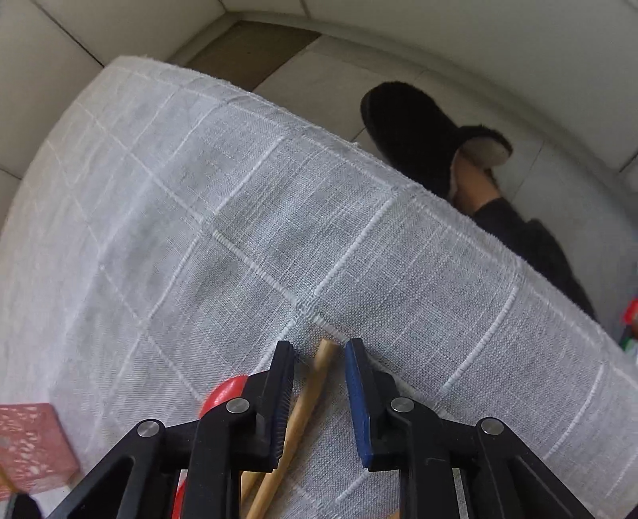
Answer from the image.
| more remote of pixel 163,489 and pixel 341,238 | pixel 341,238 |
| estimated depth of pixel 379,302 | 0.12 metres |
| measured distance pixel 341,238 to pixel 379,302 | 0.03 metres |
| closer to viewer pixel 520,335 vs pixel 230,231 | pixel 520,335 |
